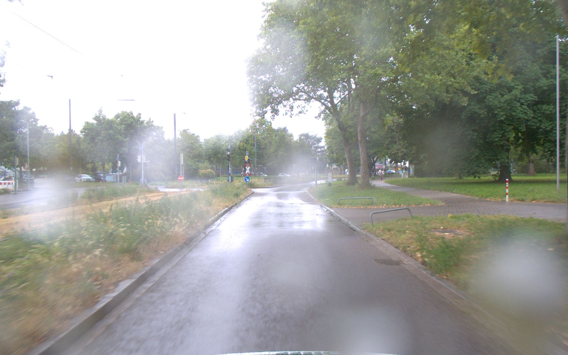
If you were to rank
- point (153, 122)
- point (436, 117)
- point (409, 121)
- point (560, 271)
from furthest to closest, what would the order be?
point (153, 122)
point (409, 121)
point (436, 117)
point (560, 271)

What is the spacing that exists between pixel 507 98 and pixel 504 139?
22.1 feet

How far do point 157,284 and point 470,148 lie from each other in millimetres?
31001

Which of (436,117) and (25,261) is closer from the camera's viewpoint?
(25,261)

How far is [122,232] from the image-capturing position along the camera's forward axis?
7.81 metres

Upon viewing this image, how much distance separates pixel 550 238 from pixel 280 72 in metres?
30.0

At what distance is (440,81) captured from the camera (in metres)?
25.1

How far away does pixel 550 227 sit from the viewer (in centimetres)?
1088

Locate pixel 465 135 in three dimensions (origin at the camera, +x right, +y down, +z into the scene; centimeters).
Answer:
(1246, -266, 3359)

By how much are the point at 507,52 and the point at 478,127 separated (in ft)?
69.5

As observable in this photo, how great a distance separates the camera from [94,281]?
5.45m

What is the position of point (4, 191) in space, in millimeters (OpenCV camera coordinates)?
(-24581, 1421, 41380)

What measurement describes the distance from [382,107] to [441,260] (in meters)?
29.2

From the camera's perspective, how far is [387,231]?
12.2m

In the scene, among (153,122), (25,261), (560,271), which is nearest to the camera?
(25,261)

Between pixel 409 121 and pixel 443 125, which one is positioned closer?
pixel 443 125

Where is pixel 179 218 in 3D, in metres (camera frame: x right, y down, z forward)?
(-2.46, 0.95, 10.74)

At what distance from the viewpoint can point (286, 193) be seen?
1412 inches

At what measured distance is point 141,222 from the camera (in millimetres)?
8940

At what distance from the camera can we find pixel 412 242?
1037cm

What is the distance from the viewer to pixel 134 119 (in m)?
68.4

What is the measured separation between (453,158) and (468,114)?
11.3ft
